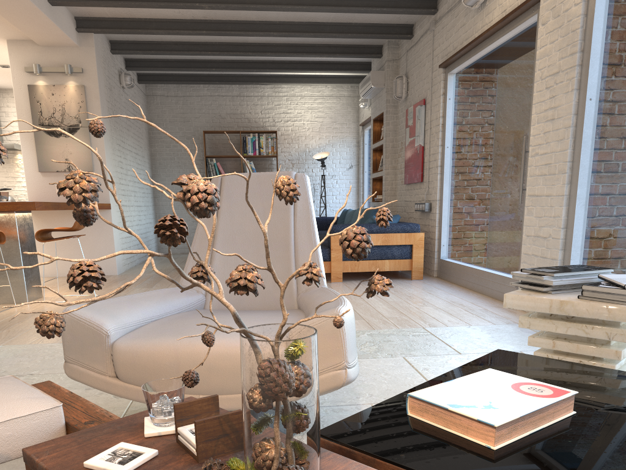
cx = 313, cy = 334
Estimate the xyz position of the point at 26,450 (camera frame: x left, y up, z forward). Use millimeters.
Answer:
(563, -228, 1048)

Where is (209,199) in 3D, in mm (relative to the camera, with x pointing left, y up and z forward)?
(111, 144, 571)

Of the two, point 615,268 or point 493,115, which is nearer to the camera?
point 615,268

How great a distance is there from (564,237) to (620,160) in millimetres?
630

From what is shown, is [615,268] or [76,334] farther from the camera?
[615,268]

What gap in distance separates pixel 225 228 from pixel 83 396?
1026 mm

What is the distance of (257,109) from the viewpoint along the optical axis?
988 centimetres

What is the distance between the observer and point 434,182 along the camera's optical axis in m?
6.17

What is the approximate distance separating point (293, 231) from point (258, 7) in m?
4.51

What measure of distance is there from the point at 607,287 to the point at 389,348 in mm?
1511

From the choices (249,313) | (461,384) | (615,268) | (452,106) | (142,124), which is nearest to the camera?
(461,384)

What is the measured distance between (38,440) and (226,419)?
1.73ft

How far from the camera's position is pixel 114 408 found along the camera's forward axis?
2.33 meters

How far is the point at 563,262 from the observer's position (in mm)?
3755

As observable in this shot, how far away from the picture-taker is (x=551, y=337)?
2110 mm

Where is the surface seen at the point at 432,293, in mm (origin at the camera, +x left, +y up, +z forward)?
(-1166, 400, 5200)

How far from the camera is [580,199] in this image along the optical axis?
11.7 ft

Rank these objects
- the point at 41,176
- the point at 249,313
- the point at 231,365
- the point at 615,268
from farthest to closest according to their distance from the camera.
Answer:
1. the point at 41,176
2. the point at 615,268
3. the point at 249,313
4. the point at 231,365

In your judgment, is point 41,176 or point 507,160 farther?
point 41,176

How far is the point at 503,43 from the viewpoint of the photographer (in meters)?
4.61

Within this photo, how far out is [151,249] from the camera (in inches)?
374

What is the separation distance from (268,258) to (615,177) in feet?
10.9

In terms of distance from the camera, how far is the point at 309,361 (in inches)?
30.4
